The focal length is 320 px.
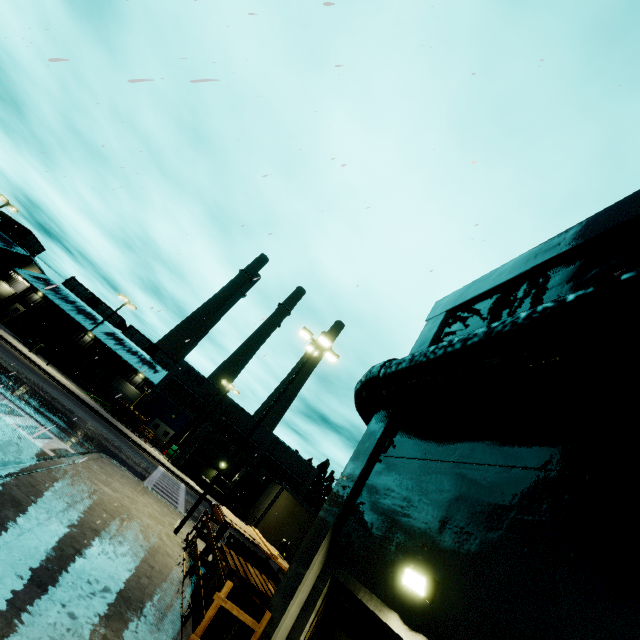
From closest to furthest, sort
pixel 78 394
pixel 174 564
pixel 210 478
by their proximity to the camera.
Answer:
pixel 174 564 < pixel 78 394 < pixel 210 478

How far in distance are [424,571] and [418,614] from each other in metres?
0.50

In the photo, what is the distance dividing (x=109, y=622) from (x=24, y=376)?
2179 centimetres

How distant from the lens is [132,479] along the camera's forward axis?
1487 cm

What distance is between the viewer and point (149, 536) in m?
9.77

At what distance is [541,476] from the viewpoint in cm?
413

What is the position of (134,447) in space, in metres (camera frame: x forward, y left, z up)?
(27.42, 15.90, -10.93)

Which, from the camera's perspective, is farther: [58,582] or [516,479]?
[58,582]

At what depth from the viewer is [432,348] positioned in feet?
20.8

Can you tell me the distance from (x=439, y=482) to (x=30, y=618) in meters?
6.00

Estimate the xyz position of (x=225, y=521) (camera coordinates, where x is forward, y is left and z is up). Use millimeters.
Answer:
(9977, 2946, -6282)

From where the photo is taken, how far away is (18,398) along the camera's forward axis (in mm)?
14539

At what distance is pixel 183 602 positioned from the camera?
7371mm

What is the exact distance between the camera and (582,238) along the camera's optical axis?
6730 mm

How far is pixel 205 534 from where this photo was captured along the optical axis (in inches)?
487

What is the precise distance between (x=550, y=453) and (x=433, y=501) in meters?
2.01

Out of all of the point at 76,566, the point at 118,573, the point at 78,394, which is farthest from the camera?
the point at 78,394

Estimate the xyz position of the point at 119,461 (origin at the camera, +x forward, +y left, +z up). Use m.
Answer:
(18.00, 11.28, -7.96)

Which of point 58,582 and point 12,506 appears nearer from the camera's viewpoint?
point 58,582

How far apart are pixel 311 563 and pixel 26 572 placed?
468cm

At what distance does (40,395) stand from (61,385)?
1183 centimetres

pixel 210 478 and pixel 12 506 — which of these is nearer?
pixel 12 506

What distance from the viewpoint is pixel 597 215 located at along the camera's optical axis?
6.89m
